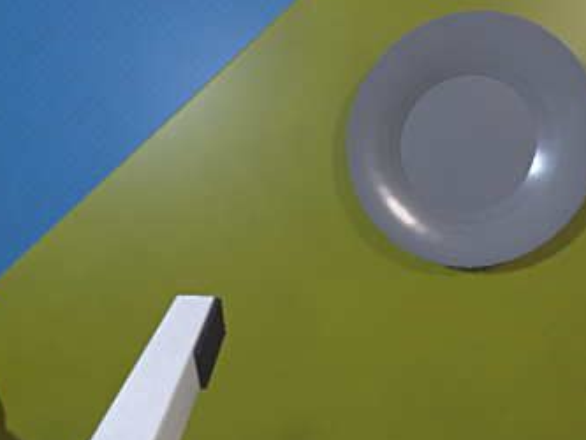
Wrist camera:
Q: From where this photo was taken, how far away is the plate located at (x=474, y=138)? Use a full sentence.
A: The camera's distance to the plate located at (x=474, y=138) comes out to 27.4 cm.
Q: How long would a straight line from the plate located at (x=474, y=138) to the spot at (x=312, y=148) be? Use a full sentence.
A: The distance of the plate located at (x=474, y=138) from the spot at (x=312, y=148) is about 10.0 cm.
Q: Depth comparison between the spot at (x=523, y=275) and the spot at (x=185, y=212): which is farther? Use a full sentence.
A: Given the spot at (x=523, y=275) and the spot at (x=185, y=212), the farther one from the lens is the spot at (x=185, y=212).
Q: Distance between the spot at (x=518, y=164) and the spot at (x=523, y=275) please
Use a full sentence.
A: Going straight from the spot at (x=518, y=164) to the spot at (x=523, y=275) covers 7.0 cm.
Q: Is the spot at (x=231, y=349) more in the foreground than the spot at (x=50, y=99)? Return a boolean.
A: true
